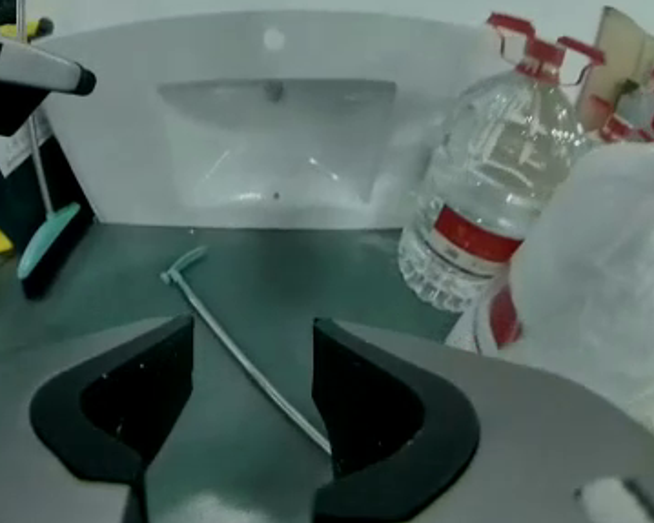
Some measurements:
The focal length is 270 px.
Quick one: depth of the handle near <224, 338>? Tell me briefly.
Roughly 19.8 inches.
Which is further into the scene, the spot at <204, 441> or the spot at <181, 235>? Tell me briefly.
The spot at <181, 235> sits farther back.
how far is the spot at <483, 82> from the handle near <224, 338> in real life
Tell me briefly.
My estimate is 25.2 inches.
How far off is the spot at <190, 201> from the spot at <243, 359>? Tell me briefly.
Roughly 14.7 inches in a straight line.
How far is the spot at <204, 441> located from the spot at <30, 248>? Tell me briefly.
I get 21.2 inches.
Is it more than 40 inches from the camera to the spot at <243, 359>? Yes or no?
No
